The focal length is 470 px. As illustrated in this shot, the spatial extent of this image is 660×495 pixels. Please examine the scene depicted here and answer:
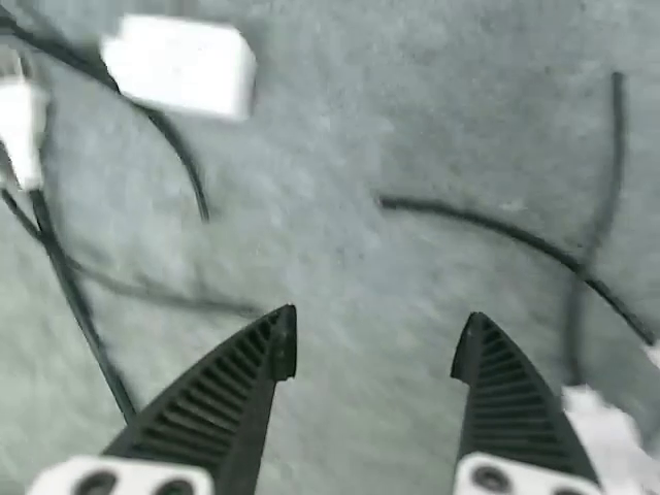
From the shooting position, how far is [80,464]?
73 millimetres

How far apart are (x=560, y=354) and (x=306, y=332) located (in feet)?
0.36

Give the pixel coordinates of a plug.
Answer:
(21,118)

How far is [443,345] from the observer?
0.668 feet

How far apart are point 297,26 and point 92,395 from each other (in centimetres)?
18.9

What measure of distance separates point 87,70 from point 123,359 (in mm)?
129

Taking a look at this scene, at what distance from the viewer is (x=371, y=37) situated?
0.20 meters

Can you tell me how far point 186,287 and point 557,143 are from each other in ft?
0.56

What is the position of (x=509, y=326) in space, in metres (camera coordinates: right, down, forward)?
(0.079, 0.036, 0.201)

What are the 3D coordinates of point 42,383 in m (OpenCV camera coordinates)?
(-0.130, 0.065, 0.216)

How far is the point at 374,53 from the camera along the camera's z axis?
200 mm

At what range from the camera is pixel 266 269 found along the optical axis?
207 millimetres

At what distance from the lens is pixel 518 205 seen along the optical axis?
19.8 centimetres

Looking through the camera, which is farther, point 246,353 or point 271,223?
point 271,223

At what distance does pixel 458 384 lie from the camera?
0.20 metres

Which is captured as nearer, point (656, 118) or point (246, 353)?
point (246, 353)

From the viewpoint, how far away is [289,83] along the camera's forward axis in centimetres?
20.3
